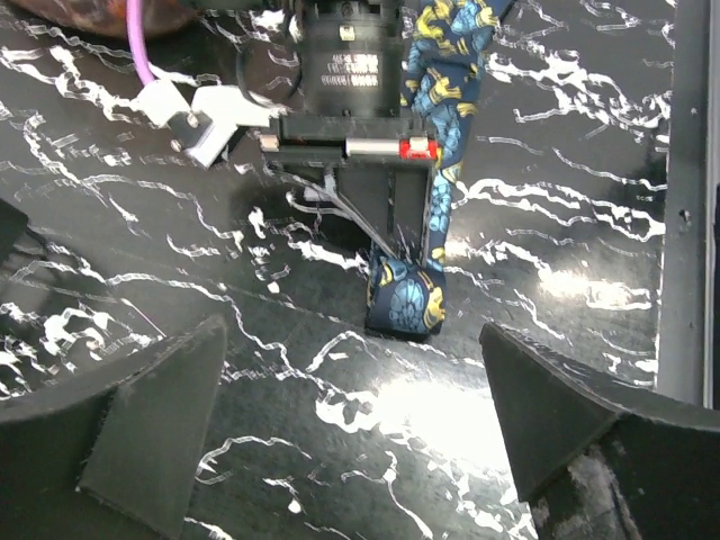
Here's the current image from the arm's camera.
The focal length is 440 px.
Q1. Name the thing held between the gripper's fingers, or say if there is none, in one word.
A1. Nothing

Q2. From this vantage point, how far off is the spot located at (405, 297)?
A2. That's 261 millimetres.

Q3. How far does the spot at pixel (351, 106) lie from the point of view of this shot?
A3. Somewhere near 234 millimetres.

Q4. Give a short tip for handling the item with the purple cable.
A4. Avoid pulling on its cable

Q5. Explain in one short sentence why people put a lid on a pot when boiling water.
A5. A lid traps heat so the water boils faster.

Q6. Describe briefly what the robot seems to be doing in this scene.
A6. Possibly reaching toward a patterned fabric strip

